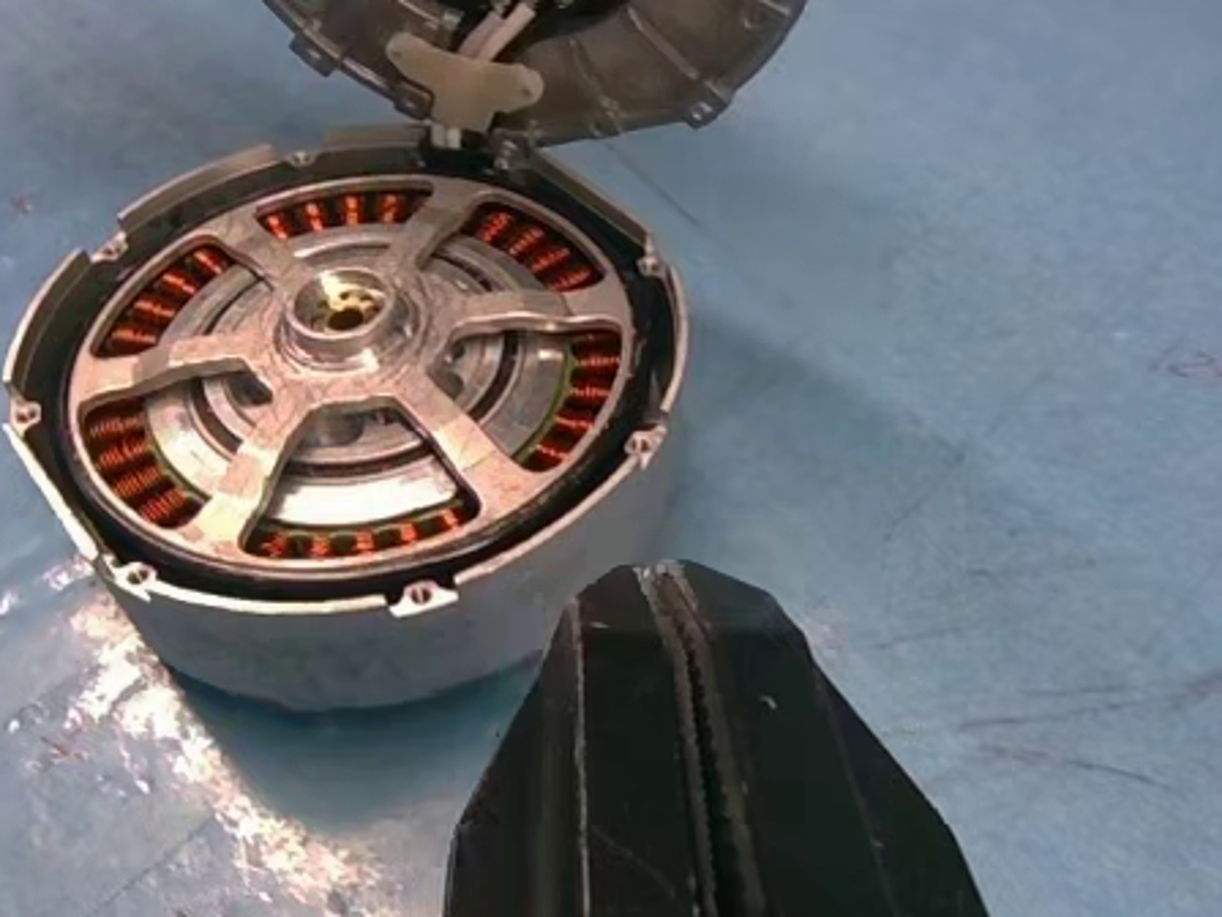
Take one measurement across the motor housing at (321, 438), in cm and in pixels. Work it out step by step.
Real size ≈ 9.2 cm
Endpoints: (105, 583), (638, 228)
Size in pixels = √((638 − 105)² + (583 − 228)²) = 640 px
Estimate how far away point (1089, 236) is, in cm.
20.7
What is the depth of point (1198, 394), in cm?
18.3
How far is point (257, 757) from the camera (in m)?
0.15
